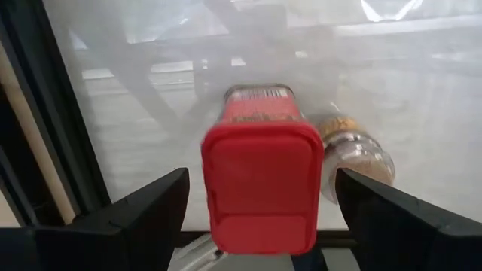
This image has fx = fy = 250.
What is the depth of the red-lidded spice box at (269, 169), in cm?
9.5
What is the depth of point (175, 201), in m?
0.088
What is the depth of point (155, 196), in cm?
7.5
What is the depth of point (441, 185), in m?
0.182
